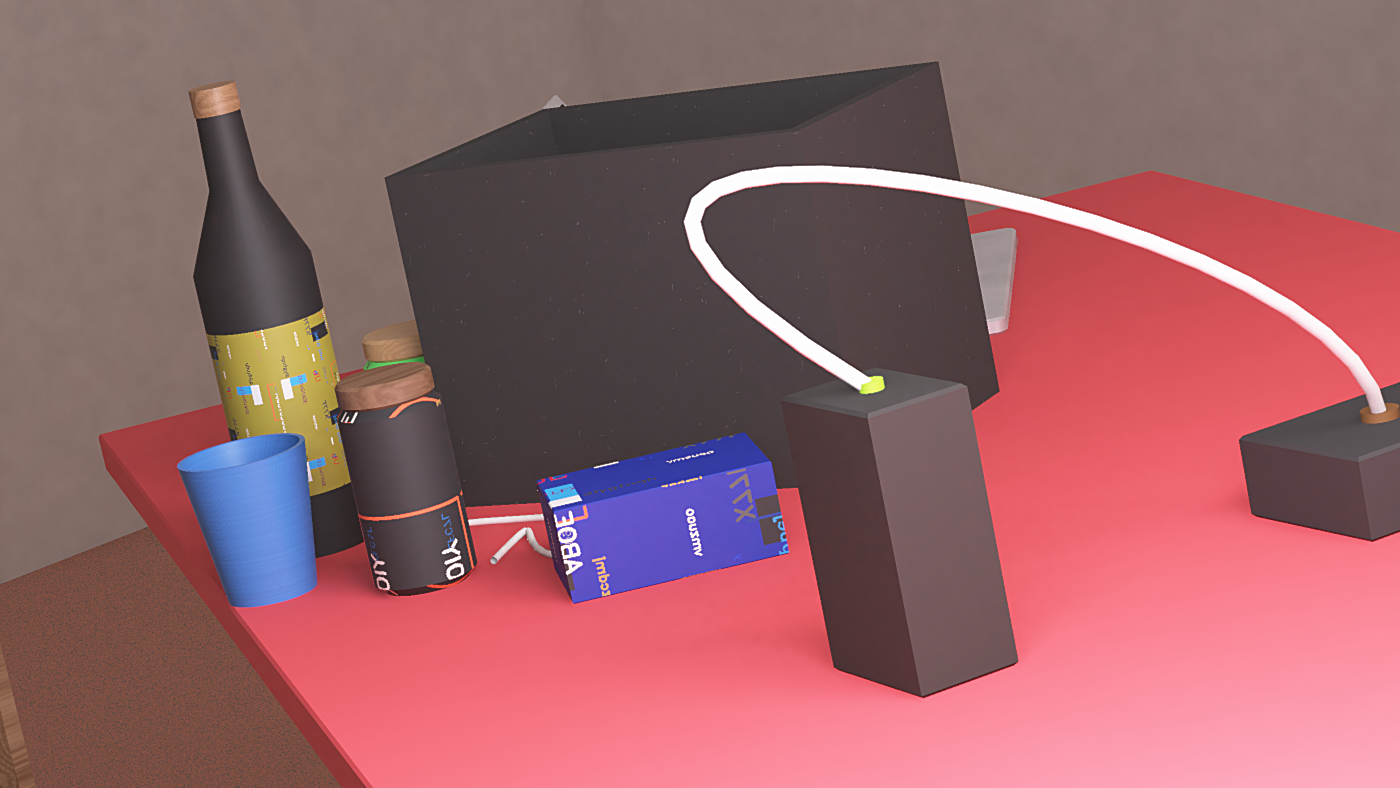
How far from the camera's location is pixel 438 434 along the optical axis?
7.365 ft

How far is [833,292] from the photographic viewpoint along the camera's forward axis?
7.487 ft

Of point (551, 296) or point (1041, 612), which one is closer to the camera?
point (1041, 612)

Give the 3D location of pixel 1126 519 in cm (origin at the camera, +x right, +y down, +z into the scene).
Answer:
(23.7, 7.0, 210.9)

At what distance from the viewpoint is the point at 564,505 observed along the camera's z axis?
216.3cm

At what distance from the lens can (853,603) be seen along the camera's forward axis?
74.76 inches

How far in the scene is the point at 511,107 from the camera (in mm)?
6934

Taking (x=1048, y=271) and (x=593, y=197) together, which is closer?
(x=593, y=197)

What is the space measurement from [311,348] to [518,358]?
0.130 meters

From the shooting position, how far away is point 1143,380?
242.1cm

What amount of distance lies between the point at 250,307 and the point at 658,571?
35.5 centimetres

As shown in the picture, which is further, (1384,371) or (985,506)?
(1384,371)

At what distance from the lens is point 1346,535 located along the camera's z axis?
1990 mm

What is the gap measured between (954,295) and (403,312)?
440.3 centimetres

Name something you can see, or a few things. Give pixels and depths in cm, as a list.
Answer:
- jar (404, 479): 223.5 cm
- bottle (267, 318): 236.4 cm

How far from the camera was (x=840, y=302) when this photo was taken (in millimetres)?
2289

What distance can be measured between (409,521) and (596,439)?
188 mm

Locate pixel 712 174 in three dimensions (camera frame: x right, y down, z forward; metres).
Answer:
(0.008, -0.132, 2.293)
